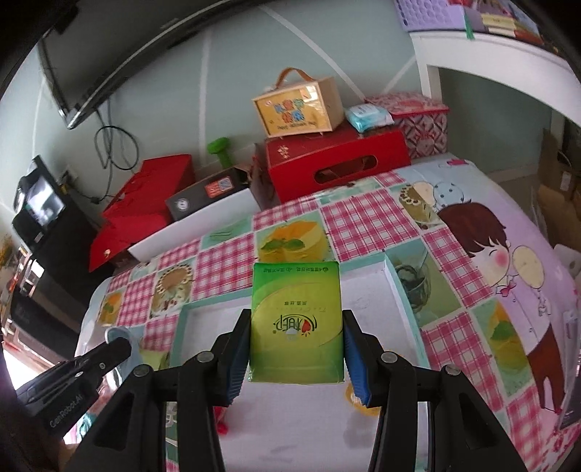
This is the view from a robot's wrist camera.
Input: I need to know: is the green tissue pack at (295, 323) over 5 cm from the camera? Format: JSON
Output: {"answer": true}
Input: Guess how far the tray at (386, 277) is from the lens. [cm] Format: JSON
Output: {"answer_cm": 24.7}
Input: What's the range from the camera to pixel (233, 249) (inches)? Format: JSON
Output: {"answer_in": 14.9}
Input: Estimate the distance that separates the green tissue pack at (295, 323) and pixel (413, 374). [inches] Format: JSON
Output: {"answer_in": 2.3}
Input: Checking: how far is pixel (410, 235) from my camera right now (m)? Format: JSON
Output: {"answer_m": 0.277}
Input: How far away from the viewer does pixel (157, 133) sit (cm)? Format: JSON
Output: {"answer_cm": 55.1}
